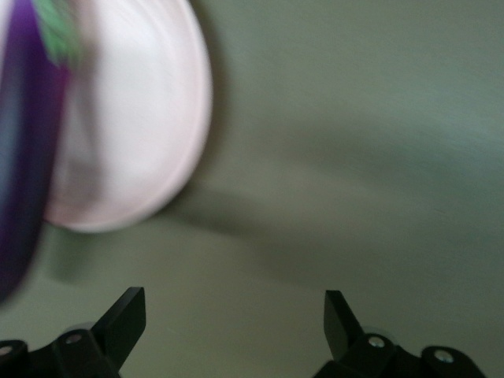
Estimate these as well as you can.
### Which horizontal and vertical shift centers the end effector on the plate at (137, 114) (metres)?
0.072 m left; 0.112 m up

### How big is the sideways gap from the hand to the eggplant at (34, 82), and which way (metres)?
0.116 m left

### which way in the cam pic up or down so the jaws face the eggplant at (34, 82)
up

